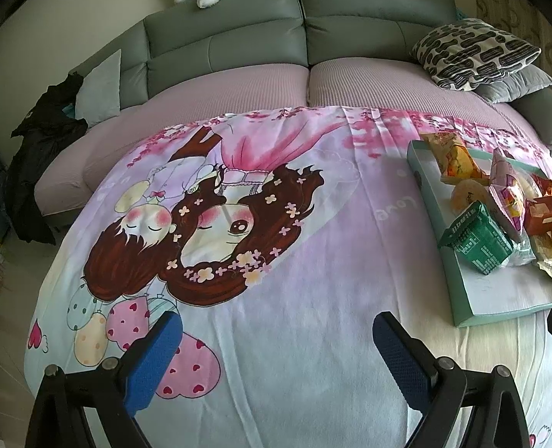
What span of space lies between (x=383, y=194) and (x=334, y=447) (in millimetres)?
243

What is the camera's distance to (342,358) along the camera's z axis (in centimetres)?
14.7

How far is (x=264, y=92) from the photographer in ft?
1.809

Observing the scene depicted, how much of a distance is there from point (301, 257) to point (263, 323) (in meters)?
0.068

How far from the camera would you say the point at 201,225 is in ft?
0.851

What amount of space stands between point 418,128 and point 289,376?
1.298ft

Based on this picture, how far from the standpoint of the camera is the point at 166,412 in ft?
0.426

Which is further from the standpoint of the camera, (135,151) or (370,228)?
(135,151)

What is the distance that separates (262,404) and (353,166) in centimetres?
27.1

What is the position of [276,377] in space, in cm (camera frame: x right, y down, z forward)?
(0.0, 11.1, 14.6)

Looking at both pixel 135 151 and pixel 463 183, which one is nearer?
pixel 463 183

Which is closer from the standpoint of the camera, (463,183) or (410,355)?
(410,355)

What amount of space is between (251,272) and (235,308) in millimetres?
36

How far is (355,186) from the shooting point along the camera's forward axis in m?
0.256

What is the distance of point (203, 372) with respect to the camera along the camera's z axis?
153mm

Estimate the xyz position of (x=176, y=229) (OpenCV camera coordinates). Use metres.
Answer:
(-0.116, 0.004, 0.260)

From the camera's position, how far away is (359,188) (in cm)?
25.3

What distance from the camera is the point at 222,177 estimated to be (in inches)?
11.93

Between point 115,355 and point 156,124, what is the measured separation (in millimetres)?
600

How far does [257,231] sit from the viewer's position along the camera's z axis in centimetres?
23.8

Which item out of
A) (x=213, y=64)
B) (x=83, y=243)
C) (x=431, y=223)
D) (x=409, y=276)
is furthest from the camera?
(x=213, y=64)

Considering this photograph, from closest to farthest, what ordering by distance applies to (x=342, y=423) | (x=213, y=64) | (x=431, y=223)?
(x=342, y=423), (x=431, y=223), (x=213, y=64)

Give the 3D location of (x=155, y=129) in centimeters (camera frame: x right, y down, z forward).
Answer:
(-32.6, -26.5, 54.9)
